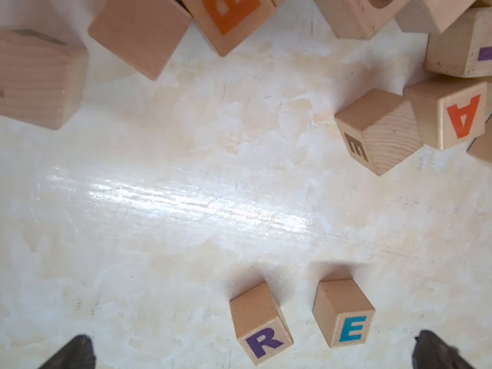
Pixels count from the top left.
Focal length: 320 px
In which direction and by how much should the end effector translate sideways to align with the light-wood letter block seen at (261, 330)?

right by 0.3 inches

how much further does the gripper need to advance to be level with the light-wood letter block seen at (261, 330)

roughly 2.7 inches

